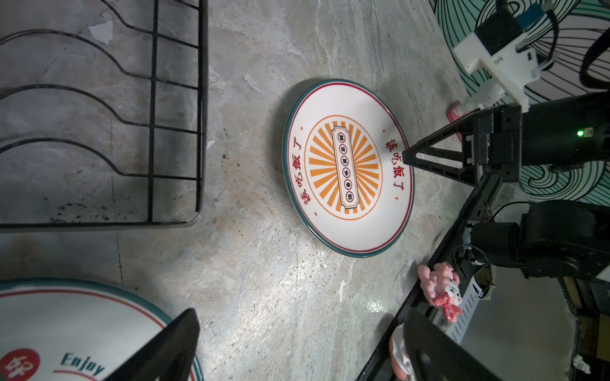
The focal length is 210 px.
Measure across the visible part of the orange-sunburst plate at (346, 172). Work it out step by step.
Actual size: about 19.6 cm
Edge pixels: (330, 80), (365, 256)
Apparent size = sqrt((365 - 330)^2 + (256 - 80)^2) = 179 px
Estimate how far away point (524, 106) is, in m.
0.201
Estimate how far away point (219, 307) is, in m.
0.187
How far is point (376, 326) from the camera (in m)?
0.266
